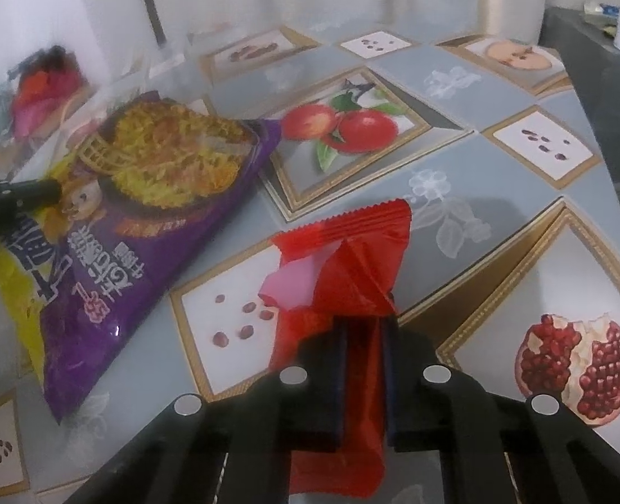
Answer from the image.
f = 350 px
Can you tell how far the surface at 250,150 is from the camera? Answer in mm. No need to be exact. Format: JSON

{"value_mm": 173}

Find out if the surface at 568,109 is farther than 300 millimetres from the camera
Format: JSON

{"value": false}

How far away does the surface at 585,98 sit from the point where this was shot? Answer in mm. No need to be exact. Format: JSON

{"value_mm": 520}

